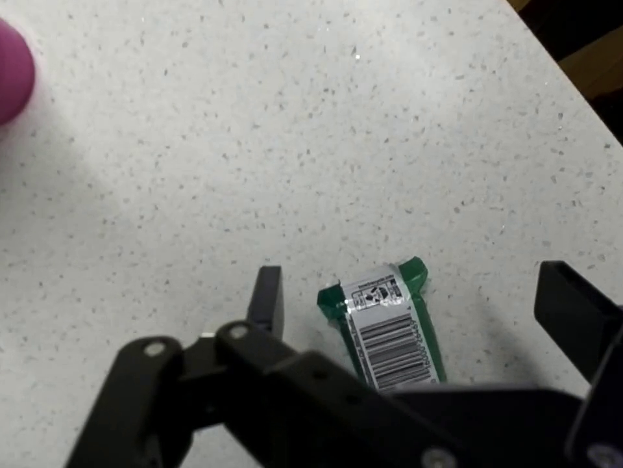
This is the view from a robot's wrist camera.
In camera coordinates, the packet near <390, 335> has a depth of 8.7 inches.
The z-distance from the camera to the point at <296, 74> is 9.1 inches.
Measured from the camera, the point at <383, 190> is 9.2 inches away.
